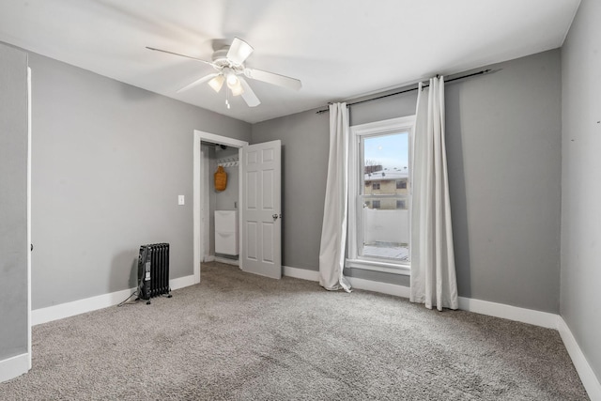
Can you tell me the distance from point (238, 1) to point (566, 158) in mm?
2884

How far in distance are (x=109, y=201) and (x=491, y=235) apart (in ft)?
13.5

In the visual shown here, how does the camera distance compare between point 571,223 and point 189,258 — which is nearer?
point 571,223

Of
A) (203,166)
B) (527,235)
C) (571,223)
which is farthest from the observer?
(203,166)

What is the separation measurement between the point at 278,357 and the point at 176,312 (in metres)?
1.44

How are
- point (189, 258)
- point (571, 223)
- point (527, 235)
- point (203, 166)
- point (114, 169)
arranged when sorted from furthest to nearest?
1. point (203, 166)
2. point (189, 258)
3. point (114, 169)
4. point (527, 235)
5. point (571, 223)

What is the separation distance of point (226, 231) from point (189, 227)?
149cm

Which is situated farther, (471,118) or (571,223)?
(471,118)

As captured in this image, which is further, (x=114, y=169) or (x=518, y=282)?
(x=114, y=169)

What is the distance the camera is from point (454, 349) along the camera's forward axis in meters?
2.17

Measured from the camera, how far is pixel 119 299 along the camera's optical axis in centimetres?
320

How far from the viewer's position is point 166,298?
336 cm

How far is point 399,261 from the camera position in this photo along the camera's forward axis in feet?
11.6

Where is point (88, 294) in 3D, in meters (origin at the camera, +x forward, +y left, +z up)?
(2.96, 2.24, -0.99)

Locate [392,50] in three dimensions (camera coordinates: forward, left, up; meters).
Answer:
(2.60, -0.86, 1.40)

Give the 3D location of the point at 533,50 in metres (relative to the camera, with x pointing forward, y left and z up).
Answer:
(2.56, -2.13, 1.37)

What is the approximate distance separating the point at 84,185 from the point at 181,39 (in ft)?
6.03

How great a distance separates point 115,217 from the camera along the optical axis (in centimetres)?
320

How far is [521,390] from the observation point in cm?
171

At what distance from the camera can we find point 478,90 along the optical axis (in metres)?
2.90

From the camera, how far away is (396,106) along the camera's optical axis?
3.48m

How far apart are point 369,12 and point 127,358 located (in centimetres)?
311

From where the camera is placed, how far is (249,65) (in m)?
2.90
